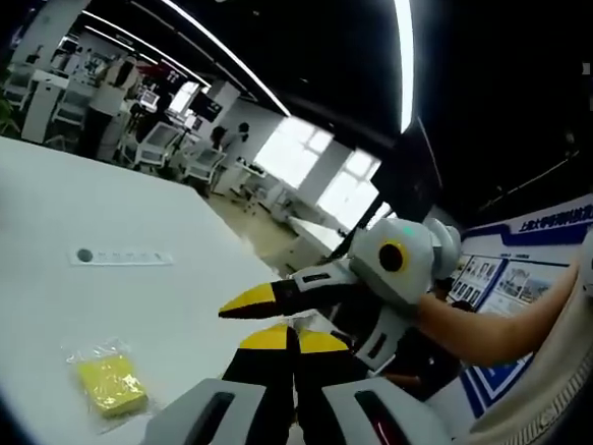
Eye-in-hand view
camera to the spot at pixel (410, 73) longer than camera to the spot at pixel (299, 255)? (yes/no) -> no
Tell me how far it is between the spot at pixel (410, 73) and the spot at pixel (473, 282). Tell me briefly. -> Around 8.4ft, point to point.
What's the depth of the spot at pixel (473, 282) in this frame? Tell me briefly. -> Approximately 6.7ft.
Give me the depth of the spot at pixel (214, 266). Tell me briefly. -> Close to 2.1ft.
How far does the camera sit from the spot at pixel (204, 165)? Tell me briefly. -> Around 9.4ft.
